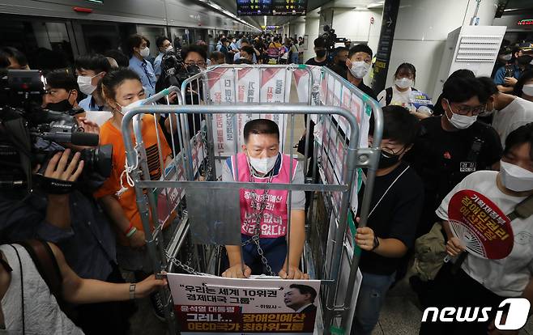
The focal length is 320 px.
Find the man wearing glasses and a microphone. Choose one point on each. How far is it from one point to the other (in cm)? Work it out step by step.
Man wearing glasses: at (453, 144), depth ≈ 148.4 cm
Microphone: at (73, 137), depth ≈ 93.2 cm
Offset across the image ≈ 142.9 cm
Depth offset = 148.4 - 93.2 = 55.2 cm
Distance = √(offset across the image² + depth offset²) = √(142.9² + 55.2²) = 153.2 cm
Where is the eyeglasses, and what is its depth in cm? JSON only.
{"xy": [468, 109], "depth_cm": 143.3}
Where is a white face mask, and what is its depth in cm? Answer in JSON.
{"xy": [460, 120], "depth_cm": 144.0}
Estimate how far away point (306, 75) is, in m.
1.832
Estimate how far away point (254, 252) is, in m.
1.330
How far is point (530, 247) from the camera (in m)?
1.096
